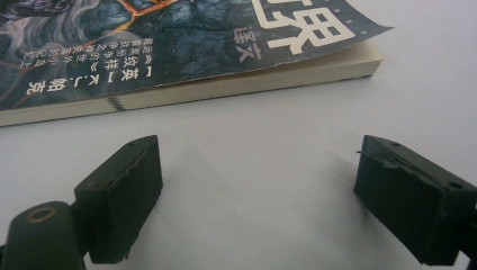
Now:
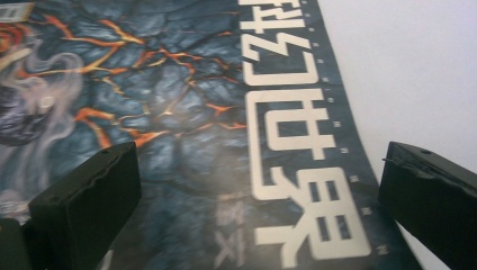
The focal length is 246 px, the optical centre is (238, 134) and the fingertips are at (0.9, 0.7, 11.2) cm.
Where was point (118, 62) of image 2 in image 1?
out of view
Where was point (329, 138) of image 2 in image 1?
out of view
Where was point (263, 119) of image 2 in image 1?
out of view
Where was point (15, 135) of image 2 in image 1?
[46, 10]
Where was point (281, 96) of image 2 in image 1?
out of view
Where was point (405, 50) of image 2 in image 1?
out of view
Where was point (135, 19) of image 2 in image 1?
out of view
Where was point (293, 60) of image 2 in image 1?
out of view
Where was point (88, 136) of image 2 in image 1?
[114, 5]
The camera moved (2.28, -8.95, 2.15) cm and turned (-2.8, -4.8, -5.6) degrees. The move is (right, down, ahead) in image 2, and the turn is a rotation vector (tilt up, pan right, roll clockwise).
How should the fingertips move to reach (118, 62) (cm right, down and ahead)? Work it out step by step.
Same point in image 1: out of view, so can't triangulate
Depth ≈ 14.4 cm
Right of the camera = (x − centre x) × depth ÷ focal length = (118 − 238) × 14.4 ÷ 246 = -7.0 cm
Down from the camera = (y − centre y) × depth ÷ focal length = (62 − 134) × 14.4 ÷ 246 = -4.2 cm
From the fingertips = (right, down, depth) − fingertips = (-7.0, -4.2, 14.4) − (0.9, 0.7, 11.2) = (-7.9, -4.9, 3.2) cm
If I closed now, would that point be between the fingertips? no
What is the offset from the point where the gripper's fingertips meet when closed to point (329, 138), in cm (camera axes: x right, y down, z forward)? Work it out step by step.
Same point in image 1: out of view, so can't triangulate
Depth ≈ 11.9 cm
Right of the camera = (x − centre x) × depth ÷ focal length = (329 − 238) × 11.9 ÷ 246 = 4.4 cm
Down from the camera = (y − centre y) × depth ÷ focal length = (138 − 134) × 11.9 ÷ 246 = 0.2 cm
From the fingertips = (right, down, depth) − fingertips = (4.4, 0.2, 11.9) − (0.9, 0.7, 11.2) = (3.5, -0.5, 0.7) cm
If I closed now, would that point be between the fingertips? maybe
